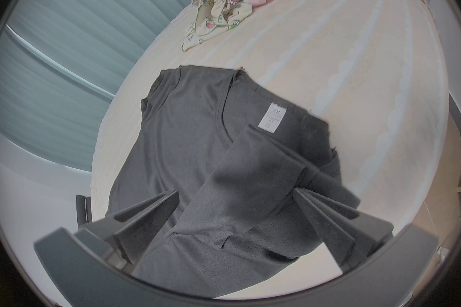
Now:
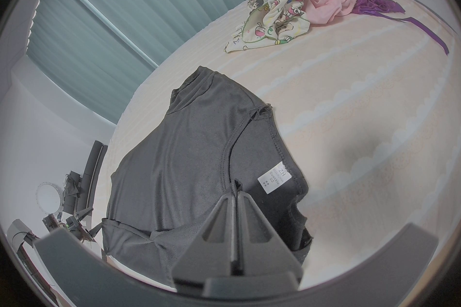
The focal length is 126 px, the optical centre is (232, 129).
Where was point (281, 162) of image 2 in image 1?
[272, 104]
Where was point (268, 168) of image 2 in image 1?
[263, 114]
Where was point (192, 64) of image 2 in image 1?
[151, 74]
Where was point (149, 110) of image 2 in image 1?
[121, 134]
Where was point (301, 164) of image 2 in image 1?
[288, 98]
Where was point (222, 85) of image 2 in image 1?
[191, 73]
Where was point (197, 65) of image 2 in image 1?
[158, 72]
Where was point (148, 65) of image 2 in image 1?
[104, 98]
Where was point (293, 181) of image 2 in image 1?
[290, 112]
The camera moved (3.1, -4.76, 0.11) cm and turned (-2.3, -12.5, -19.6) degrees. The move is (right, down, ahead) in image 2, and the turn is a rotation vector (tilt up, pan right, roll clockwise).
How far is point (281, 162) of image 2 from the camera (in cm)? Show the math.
In image 1: (272, 104)
Lens distortion: small
Without the rotation = (272, 104) rotated by (2.3, 12.5, 19.6) degrees = (313, 117)
Parallax in y = 117 - 162 = -45 px
Pixels from centre = 117 - 129 = -12 px
Depth = (focal length * move down - pixels from centre * move ahead) / parallax = (126 * (-4.76) - (-12) * 0.11) / (-45) = (-599.76 - (-1.32)) / (-45) = -598.44 / (-45) = 13.3 cm
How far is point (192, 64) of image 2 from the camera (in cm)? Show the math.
In image 1: (151, 74)
Lens distortion: too large to triangulate
Depth ~ 44.5 cm
